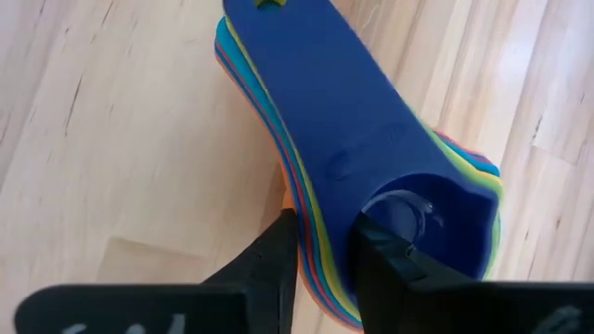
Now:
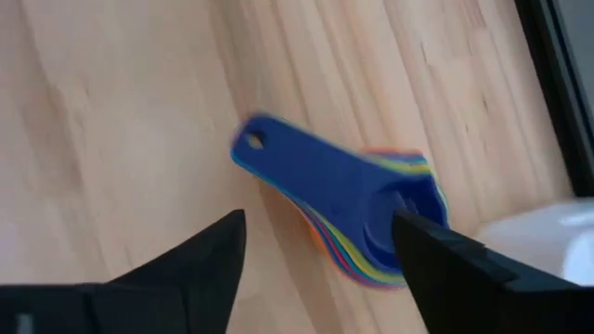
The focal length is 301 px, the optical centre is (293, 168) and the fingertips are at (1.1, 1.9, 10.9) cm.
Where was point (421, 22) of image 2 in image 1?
[553, 97]
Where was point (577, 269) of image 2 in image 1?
out of view
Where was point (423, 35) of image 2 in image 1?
[547, 112]
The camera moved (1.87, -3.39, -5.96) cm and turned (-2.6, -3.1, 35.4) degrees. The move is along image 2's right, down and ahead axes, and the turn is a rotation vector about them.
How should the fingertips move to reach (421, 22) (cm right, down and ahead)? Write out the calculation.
Match in image 1: (553, 97)
Lens distortion: small
With the camera's turn undone = (553, 97) rotated by (2.6, 3.1, -35.4) degrees = (487, -73)
Disparity in y = -73 − 22 = -95 px
Pixels from centre = -73 − 168 = -241 px
Depth = (focal length × move down − pixels from centre × move ahead) / disparity = (301 × (-3.39) − (-241) × (-5.96)) / (-95) = (-1020.39 − 1436.36) / (-95) = -2456.75 / (-95) = 25.9 cm
Right of the camera ≈ 11.2 cm
Down from the camera ≈ -12.7 cm
From the fingertips = (right, down, depth) − fingertips = (11.2, -12.7, 25.9) − (1.1, 1.9, 10.9) = (10.1, -14.6, 15.0) cm
Between the fingers? no
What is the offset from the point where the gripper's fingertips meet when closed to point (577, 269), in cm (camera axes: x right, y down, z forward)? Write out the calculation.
Match in image 1: out of view, so can't triangulate
Depth ≈ 18.2 cm
Right of the camera ≈ 17.4 cm
Down from the camera ≈ 6.2 cm
From the fingertips = (right, down, depth) − fingertips = (17.4, 6.2, 18.2) − (1.1, 1.9, 10.9) = (16.3, 4.3, 7.3) cm
Between the fingers? no
